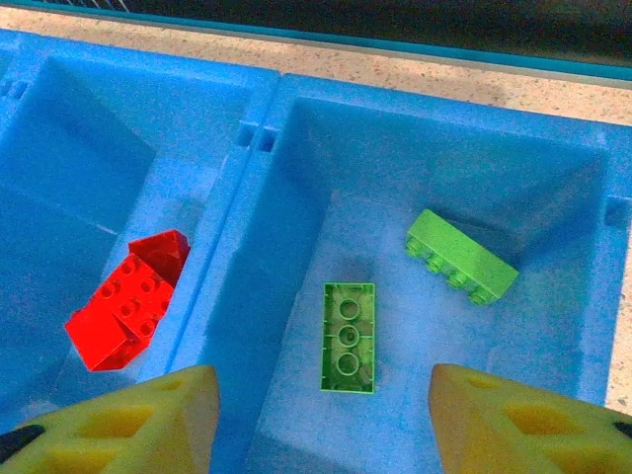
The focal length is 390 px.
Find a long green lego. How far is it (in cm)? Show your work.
Position in the image: (472, 269)
Opposite edges: (410, 227), (504, 293)
Span in pixels = √((504 − 410)² + (293 − 227)²) = 115 px
Real span ≈ 6.3 cm
Depth = focal length × real span ÷ span in pixels = 390 × 6.3 ÷ 115 = 21.4 cm
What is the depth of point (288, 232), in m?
0.22
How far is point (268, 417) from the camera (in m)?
0.25
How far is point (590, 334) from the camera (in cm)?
13.3
